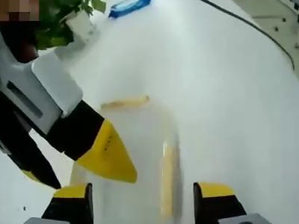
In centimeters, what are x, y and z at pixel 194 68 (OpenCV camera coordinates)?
(8.0, -7.7, 27.0)

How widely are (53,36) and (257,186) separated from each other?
0.626m

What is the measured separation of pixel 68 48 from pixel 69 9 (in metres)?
0.194

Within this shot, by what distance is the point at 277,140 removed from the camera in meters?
0.162

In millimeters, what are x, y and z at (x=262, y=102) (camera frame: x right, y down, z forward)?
(172, -13, 195)

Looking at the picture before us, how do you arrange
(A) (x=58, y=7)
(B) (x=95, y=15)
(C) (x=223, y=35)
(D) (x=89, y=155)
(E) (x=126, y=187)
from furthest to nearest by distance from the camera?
(B) (x=95, y=15) → (A) (x=58, y=7) → (C) (x=223, y=35) → (E) (x=126, y=187) → (D) (x=89, y=155)

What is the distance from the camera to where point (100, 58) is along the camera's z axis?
1.301 ft

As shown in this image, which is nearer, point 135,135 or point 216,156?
point 216,156

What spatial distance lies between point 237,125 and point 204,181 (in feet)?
0.289

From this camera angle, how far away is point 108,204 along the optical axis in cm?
19.7

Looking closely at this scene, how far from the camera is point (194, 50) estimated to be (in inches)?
11.56

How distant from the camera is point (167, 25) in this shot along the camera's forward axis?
37.4 cm

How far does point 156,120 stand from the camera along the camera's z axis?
0.800 ft

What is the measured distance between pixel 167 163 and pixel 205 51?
22.0cm

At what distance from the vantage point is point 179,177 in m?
0.190

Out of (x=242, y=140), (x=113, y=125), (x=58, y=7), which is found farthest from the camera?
(x=58, y=7)

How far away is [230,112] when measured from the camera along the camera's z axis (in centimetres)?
20.9

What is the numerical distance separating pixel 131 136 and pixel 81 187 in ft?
0.519

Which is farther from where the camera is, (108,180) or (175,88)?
(175,88)

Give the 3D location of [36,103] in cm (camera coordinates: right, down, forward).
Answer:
(-5.2, -0.4, 6.0)

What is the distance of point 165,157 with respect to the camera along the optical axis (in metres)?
0.210

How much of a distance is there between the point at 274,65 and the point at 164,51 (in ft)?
0.752

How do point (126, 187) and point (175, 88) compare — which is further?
point (175, 88)
